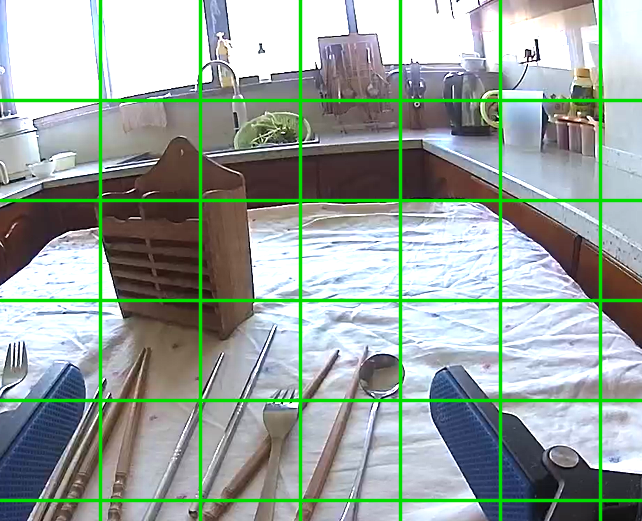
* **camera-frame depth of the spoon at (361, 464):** 0.25 m
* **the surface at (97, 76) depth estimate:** 1.98 m
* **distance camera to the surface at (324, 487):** 0.23 m
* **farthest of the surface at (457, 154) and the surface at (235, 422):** the surface at (457, 154)
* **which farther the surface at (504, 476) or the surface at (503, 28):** the surface at (503, 28)
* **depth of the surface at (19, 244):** 1.28 m
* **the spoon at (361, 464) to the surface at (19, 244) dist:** 1.53 m
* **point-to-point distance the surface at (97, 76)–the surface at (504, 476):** 2.50 m
